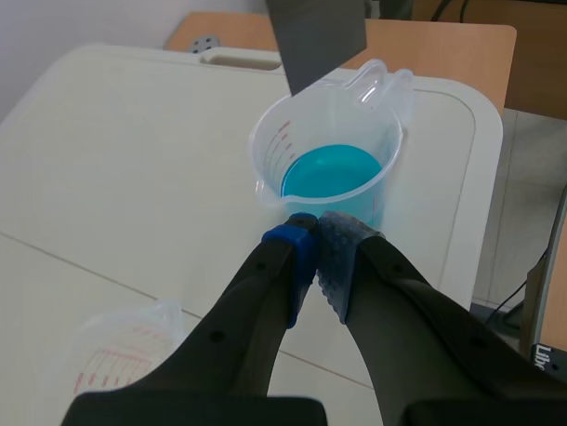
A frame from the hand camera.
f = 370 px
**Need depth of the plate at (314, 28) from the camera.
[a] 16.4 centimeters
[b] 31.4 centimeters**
a

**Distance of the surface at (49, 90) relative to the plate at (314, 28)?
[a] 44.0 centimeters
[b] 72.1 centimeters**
a

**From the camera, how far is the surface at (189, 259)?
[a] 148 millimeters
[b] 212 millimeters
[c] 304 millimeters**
c

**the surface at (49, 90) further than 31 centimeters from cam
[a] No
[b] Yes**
b

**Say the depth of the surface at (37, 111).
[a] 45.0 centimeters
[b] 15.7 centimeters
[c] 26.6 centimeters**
a

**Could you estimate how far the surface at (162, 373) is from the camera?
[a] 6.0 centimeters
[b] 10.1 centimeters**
a

